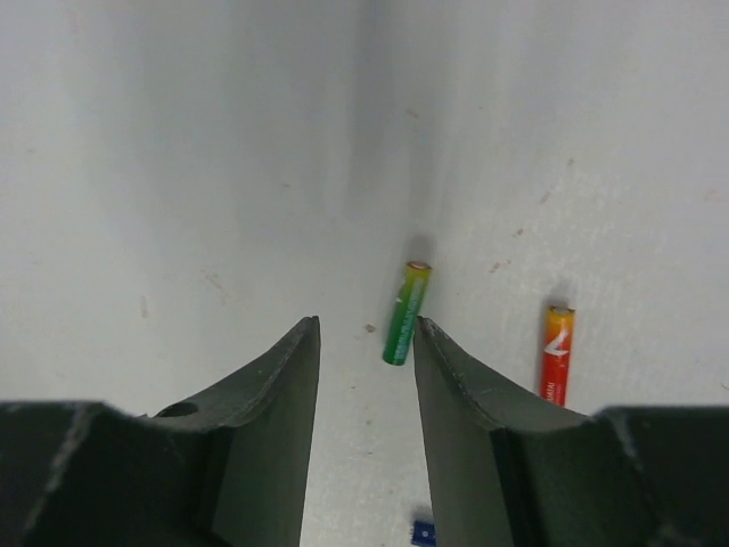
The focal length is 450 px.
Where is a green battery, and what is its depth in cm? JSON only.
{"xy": [406, 313], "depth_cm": 17.6}
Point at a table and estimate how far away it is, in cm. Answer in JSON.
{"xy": [171, 171], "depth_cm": 18.0}
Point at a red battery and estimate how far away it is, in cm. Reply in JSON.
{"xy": [557, 353], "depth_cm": 16.8}
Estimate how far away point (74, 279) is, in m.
0.204
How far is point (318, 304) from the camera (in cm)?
18.8
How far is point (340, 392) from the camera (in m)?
0.201
